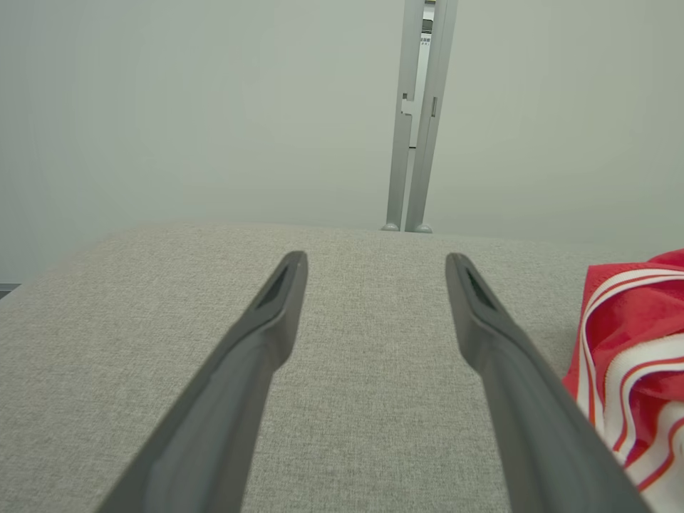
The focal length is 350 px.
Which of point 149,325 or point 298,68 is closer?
point 149,325

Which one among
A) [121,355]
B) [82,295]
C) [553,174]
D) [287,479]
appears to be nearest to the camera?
[287,479]

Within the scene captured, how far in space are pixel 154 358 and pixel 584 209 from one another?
0.81m

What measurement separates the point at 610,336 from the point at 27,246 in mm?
1039

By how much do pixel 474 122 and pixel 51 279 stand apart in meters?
0.67

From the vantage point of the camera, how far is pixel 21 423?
0.713ft

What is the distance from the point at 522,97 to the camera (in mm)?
605

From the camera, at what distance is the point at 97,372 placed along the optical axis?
249mm

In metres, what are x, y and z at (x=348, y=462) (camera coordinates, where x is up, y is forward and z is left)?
(-0.115, 0.196, -0.004)

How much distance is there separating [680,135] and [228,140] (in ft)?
2.87

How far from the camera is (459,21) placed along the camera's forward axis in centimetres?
55.4

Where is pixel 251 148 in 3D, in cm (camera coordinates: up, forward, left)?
(20.9, 67.6, 17.3)

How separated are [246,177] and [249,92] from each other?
0.519 feet

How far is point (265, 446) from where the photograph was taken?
20.4cm

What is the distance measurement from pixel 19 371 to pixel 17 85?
0.64 meters

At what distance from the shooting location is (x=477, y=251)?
40.5 centimetres

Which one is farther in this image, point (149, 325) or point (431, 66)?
point (431, 66)

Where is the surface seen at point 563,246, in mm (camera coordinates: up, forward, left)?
(13, 428, -286)

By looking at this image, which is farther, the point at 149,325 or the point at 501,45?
the point at 501,45

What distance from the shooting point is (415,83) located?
612 mm

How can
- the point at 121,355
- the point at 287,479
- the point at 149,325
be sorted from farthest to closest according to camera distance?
the point at 149,325
the point at 121,355
the point at 287,479

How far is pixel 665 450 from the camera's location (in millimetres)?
173

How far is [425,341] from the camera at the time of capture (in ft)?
0.88
